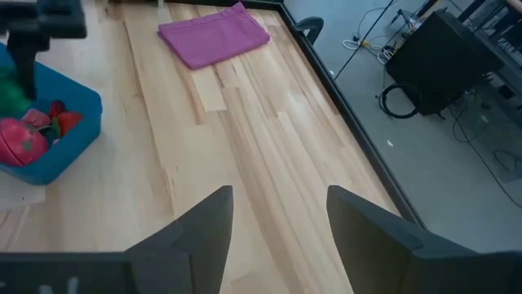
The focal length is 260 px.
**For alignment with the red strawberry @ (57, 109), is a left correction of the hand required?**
Yes.

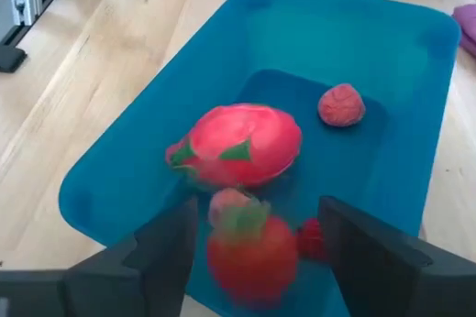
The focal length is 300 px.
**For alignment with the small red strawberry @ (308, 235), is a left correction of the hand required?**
No.

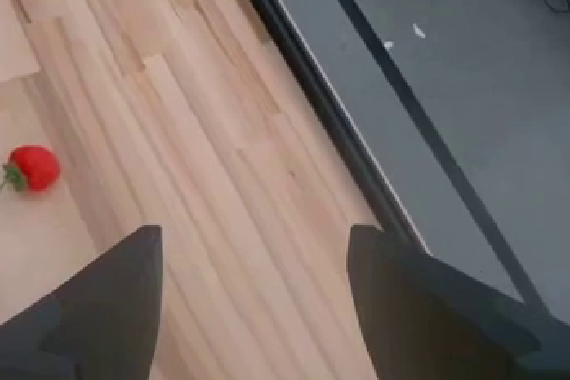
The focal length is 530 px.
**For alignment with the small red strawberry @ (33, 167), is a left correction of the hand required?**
Yes.

